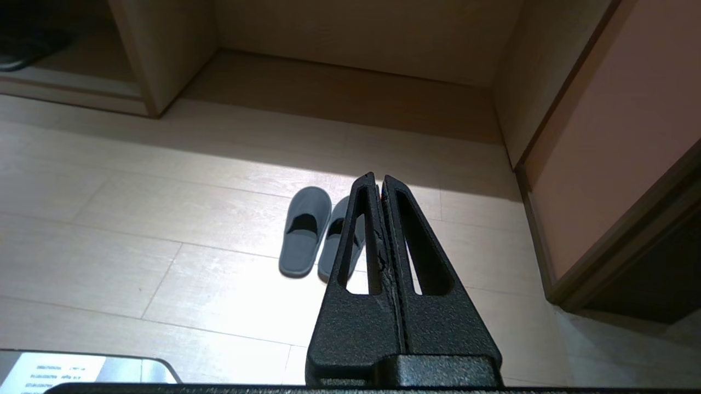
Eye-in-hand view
Q1. How far away from the viewer does the slippers at (304,229) sit?
A1. It's about 89.3cm away.

Q2. The surface at (156,281) is how far from the camera?
A2. Close to 78.0cm.

Q3. hey which is further back, the surface at (213,160) or the surface at (483,23)
A3. The surface at (483,23) is deeper.

Q4. Compare the depth of the surface at (550,320) and the surface at (143,159). Which is farther?
A4. It would be the surface at (143,159).

Q5. What's the distance to the surface at (128,242) from the camera position?
A5. 83.8cm from the camera.

